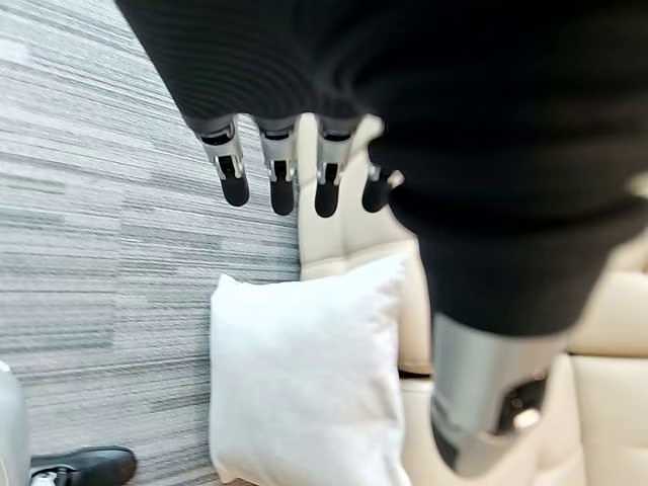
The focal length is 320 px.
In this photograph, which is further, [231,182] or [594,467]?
[594,467]

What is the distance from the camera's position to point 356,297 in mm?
463

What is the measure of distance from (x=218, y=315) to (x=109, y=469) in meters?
0.289

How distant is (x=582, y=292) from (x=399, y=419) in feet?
1.405

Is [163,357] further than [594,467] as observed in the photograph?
No

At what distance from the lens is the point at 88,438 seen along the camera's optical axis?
51.0 cm

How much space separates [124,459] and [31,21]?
0.772 metres

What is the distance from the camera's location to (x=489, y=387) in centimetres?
6.8

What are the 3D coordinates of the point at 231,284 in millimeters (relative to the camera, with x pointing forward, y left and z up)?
(678, 213, -49)

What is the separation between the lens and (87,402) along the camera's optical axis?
20.32 inches

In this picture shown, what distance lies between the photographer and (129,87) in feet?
2.034

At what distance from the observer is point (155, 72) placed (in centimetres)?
65.4

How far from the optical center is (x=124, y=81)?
61.7 cm

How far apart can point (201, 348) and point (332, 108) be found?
0.636 meters

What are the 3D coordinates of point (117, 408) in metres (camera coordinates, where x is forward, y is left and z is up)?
(0.539, 0.362, -0.251)

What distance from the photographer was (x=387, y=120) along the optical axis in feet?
0.199

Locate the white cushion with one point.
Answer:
[305, 385]

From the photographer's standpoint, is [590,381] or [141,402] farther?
[590,381]
